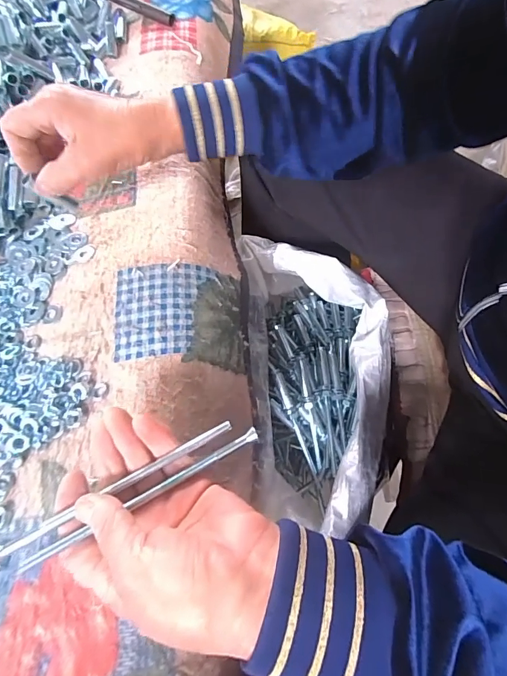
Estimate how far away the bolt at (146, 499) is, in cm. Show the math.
Endpoints: (19, 563), (256, 430)
Physical size ≈ 16.8 cm
Apparent size = sqrt((256 - 19)^2 + (563 - 430)^2) = 272 px
Focal length ≈ 390 px
Distance from the camera = focal length * physical size / apparent size = 390 * 16.8 / 272 = 24.1 cm
